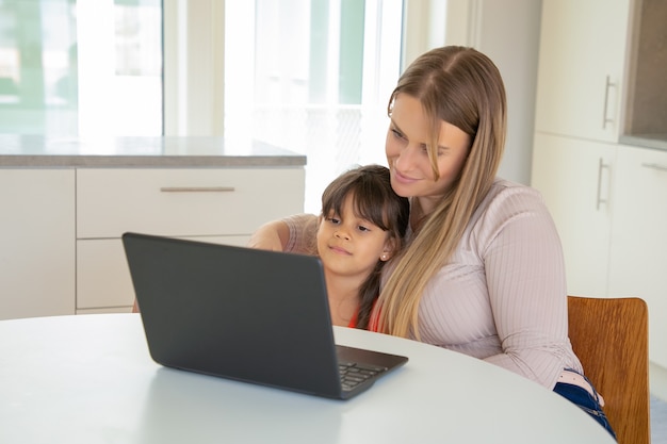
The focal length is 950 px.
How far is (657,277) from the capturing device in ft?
10.3

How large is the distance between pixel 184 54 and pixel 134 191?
119cm

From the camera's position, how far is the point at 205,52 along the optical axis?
3.63 meters

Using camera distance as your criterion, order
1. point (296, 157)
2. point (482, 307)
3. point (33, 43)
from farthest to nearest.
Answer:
point (33, 43) > point (296, 157) > point (482, 307)

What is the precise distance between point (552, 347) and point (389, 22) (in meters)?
2.84

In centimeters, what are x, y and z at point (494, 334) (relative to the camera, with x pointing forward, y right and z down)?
(160, 27, 19)

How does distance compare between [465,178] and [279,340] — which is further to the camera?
[465,178]

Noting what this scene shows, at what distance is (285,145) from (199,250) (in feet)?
9.61

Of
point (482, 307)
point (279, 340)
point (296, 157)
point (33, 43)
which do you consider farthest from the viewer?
point (33, 43)

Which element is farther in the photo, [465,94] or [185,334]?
[465,94]

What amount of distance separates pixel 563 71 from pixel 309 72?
1034mm

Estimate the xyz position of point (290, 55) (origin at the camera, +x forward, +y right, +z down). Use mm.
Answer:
(3922, -179, -689)

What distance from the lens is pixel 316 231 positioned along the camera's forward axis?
6.41 ft

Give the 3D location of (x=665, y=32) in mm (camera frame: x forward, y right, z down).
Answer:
(3357, 1177, -673)

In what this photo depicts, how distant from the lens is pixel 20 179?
248cm

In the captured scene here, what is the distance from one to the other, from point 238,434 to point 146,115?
2.87m

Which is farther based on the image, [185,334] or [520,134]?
[520,134]

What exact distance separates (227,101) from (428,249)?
2.38 m

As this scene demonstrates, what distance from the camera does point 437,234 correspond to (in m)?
1.63

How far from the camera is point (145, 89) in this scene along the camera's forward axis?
146 inches

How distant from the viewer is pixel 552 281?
1496 millimetres

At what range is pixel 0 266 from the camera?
2.54m

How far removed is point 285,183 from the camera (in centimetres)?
271
